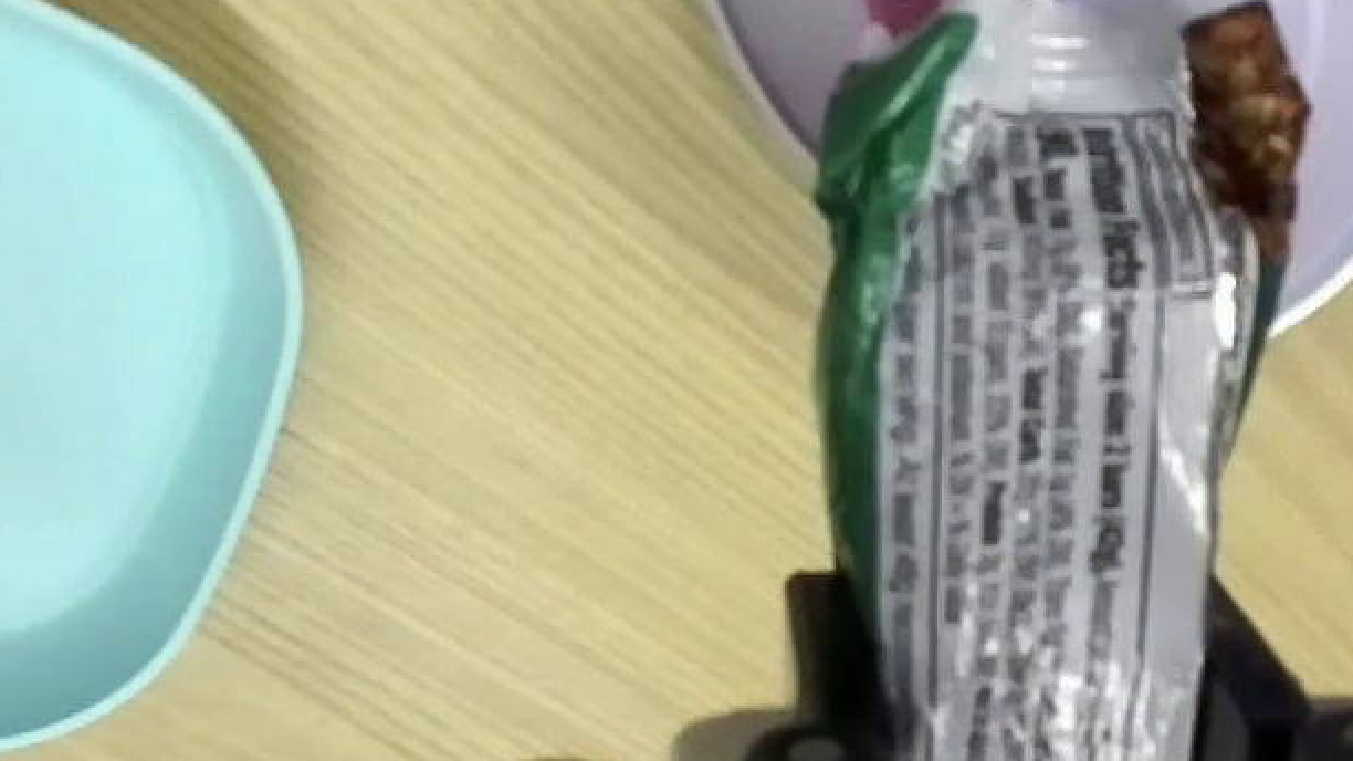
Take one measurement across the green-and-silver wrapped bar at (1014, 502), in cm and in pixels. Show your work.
True size ~ 3.2 cm
Opposite edges: (830, 502), (1214, 502)
Apparent size = 1214 - 830 = 384 px
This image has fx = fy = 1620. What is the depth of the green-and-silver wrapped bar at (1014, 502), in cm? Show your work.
Distance = focal length * true size / apparent size = 1620 * 3.2 / 384 = 13.5 cm
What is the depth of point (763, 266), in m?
0.415
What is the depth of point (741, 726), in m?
0.144
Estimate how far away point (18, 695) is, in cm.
39.8
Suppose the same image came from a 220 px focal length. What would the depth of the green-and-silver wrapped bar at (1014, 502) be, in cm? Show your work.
Distance = focal length * true size / apparent size = 220 * 3.2 / 384 = 1.8 cm
